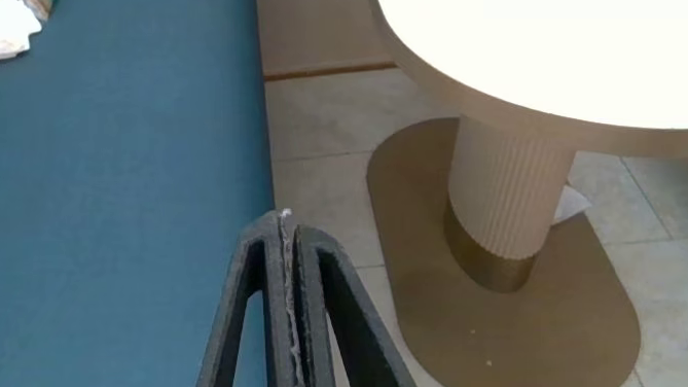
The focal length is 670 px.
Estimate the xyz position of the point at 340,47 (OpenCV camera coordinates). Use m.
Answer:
(-0.018, -0.353, 1.703)

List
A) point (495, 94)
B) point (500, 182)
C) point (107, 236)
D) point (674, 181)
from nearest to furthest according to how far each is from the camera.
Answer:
point (495, 94) < point (107, 236) < point (500, 182) < point (674, 181)

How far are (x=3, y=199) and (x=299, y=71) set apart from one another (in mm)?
1059

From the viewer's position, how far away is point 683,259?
4.327ft

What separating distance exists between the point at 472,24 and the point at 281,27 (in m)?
1.235

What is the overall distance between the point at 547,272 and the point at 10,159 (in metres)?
0.944

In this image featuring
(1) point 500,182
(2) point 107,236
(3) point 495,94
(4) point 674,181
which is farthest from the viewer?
(4) point 674,181

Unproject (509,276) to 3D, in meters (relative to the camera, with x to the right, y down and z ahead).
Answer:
(0.283, 0.149, 1.233)

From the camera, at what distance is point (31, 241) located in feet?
2.331

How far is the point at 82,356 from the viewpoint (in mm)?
600

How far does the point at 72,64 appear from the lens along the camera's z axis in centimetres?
97.3

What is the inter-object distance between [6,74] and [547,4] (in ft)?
2.644

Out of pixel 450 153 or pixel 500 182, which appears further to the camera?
pixel 450 153

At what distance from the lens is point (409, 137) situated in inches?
61.44

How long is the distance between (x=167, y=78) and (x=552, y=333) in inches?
30.18

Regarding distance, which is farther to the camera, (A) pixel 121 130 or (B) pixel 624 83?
(A) pixel 121 130

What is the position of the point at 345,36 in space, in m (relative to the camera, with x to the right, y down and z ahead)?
(-0.008, -0.375, 1.683)

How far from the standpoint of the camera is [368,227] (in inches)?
53.66

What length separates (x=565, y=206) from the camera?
1401 millimetres

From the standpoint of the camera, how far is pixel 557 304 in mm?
1233

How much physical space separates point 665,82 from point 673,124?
3.8 centimetres

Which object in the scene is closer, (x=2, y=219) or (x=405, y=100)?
(x=2, y=219)

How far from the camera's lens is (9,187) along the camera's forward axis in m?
0.779
